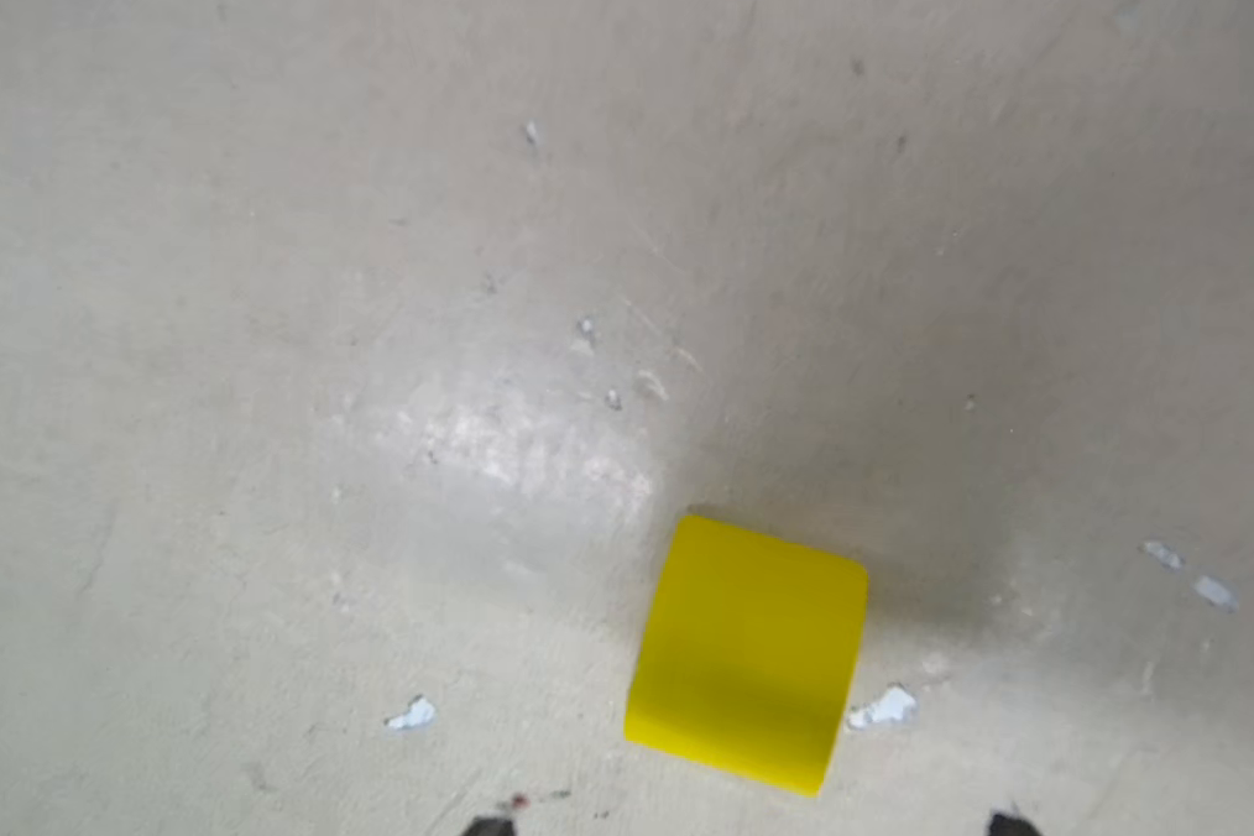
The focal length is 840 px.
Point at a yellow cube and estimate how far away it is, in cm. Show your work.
Location: (752, 638)
Edge pixels: (646, 624), (851, 683)
Size in the image = √((851 − 646)² + (683 − 624)²) = 213 px
Real size ≈ 2.9 cm
Distance from the camera = focal length × real size / size in the image = 840 × 2.9 / 213 = 11.4 cm
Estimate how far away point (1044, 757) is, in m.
0.133
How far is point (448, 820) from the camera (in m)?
0.149
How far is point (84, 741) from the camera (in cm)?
15.3
